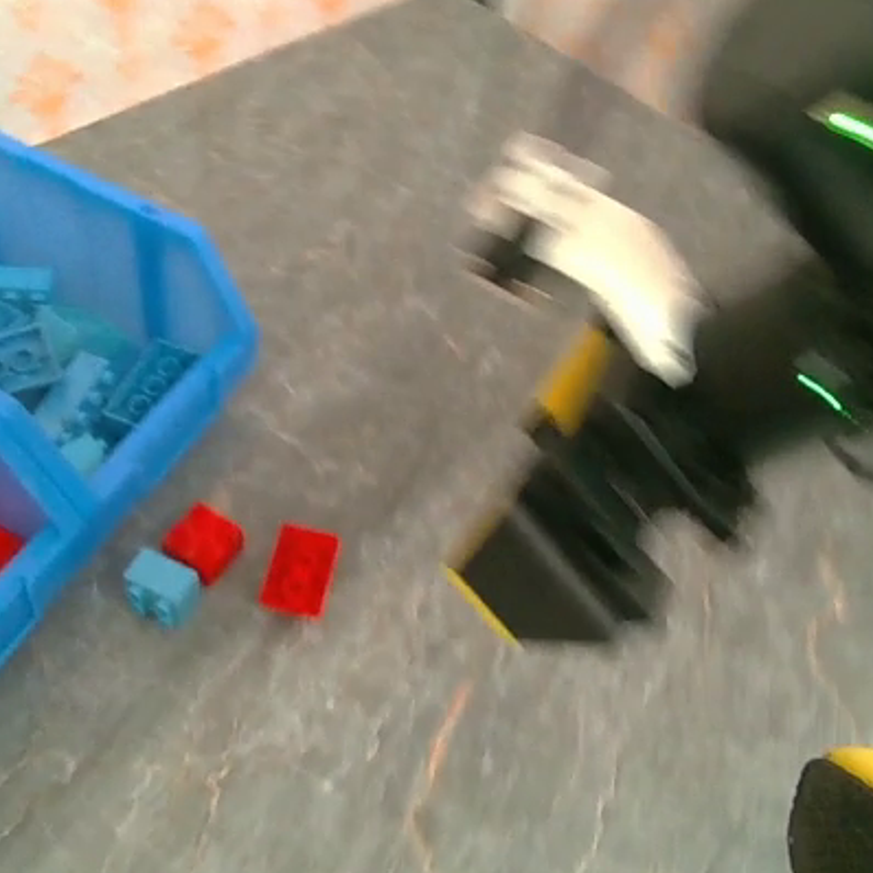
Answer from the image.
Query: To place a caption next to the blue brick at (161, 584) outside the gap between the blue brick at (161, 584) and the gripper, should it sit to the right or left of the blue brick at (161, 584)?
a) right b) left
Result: b)
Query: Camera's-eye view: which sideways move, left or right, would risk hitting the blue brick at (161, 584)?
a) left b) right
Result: a)
